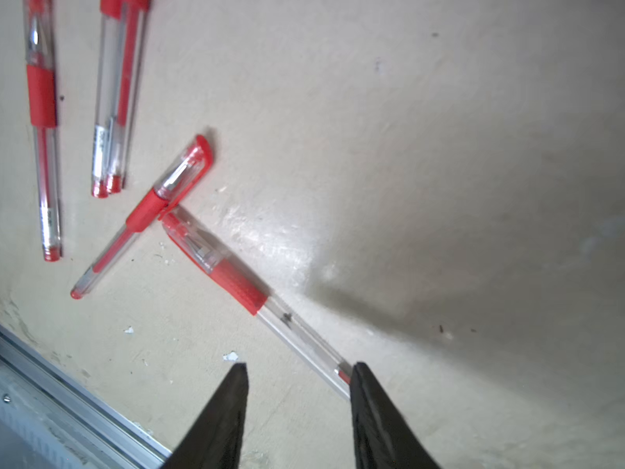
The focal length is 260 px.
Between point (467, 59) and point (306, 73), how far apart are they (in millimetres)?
54

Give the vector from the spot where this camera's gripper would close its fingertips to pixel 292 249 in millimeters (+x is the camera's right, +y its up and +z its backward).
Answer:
(-4, 43, -28)

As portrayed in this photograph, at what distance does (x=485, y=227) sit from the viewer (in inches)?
3.85

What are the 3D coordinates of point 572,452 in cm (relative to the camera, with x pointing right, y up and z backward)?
(10.1, -7.9, -10.9)

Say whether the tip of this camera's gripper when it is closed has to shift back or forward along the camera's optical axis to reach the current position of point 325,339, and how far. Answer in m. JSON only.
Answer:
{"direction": "forward", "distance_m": 0.035}

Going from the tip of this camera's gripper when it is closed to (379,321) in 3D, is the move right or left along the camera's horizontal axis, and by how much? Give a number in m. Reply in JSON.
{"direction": "right", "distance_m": 0.035}

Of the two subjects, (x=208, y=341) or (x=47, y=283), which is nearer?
(x=208, y=341)

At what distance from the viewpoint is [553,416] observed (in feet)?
0.353

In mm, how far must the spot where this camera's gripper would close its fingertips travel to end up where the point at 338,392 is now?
51

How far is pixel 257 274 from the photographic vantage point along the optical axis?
0.132 meters

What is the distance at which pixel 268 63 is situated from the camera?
105 mm

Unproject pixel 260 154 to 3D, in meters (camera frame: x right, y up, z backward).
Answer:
(-0.023, 0.033, -0.116)

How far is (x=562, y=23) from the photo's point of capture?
79mm

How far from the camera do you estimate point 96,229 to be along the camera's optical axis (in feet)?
0.524

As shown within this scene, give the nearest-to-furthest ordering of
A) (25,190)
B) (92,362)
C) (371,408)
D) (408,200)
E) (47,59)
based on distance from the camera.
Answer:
(371,408) < (408,200) < (47,59) < (25,190) < (92,362)

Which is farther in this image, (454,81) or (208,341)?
(208,341)

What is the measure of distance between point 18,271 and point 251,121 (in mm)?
236

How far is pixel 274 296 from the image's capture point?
13.2cm

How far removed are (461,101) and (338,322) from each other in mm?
95

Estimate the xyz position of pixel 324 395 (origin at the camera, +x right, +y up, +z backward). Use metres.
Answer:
(0.006, -0.078, -0.138)

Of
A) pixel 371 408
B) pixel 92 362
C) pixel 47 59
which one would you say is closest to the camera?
pixel 371 408

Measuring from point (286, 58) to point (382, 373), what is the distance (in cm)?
13.4

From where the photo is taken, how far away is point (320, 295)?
124mm

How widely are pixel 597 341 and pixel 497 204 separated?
0.185 feet

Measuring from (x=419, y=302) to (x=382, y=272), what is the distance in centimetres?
1.8

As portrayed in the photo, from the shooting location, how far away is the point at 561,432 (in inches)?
4.25
